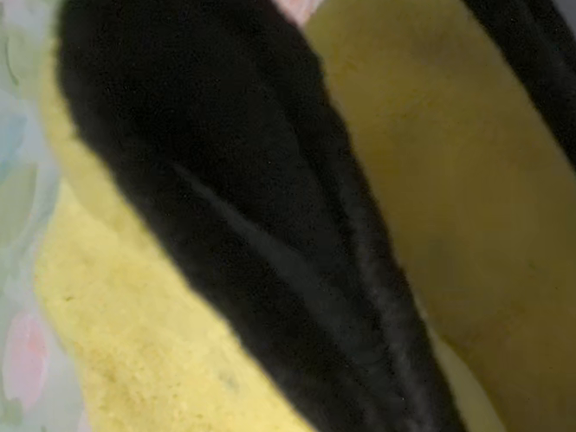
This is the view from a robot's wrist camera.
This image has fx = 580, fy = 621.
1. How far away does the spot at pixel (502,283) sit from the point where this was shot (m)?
About 0.099 meters.
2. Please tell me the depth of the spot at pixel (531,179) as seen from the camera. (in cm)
Close to 9.5 centimeters.
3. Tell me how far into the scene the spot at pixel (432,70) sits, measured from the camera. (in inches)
Close to 4.3 inches.
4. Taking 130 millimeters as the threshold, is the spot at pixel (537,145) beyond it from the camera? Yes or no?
No
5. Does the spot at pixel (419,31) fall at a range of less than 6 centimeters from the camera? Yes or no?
No
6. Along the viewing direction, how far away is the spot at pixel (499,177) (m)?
About 0.100 meters.
